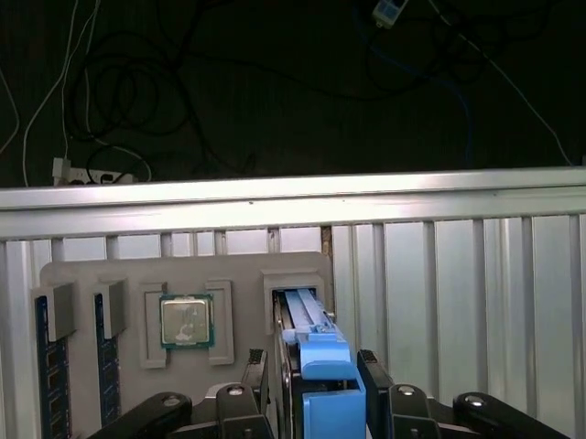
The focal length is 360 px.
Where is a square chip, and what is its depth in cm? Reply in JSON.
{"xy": [188, 320], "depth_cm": 24.9}
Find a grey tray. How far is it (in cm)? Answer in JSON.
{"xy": [239, 269], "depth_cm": 26.3}
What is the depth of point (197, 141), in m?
1.095
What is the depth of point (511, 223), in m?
0.282
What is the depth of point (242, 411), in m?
0.095
